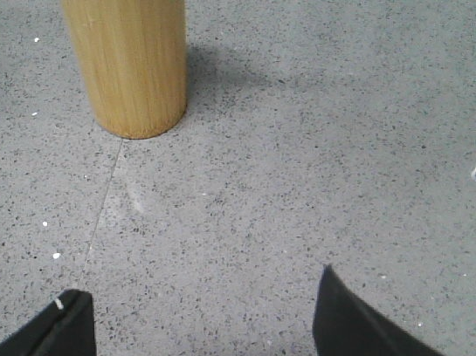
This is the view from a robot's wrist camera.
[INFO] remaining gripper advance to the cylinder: 18.5 centimetres
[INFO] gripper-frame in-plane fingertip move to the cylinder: Left 4.5 centimetres and up 6.9 centimetres
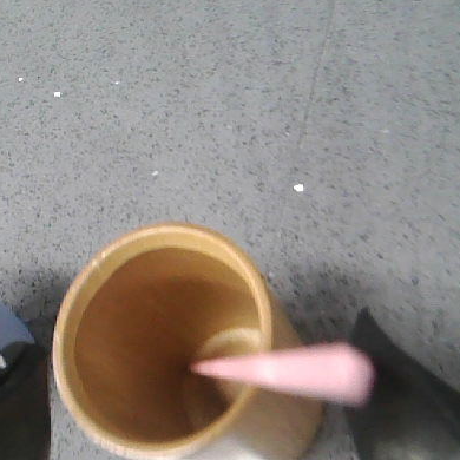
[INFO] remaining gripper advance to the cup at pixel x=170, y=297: 13.5 centimetres
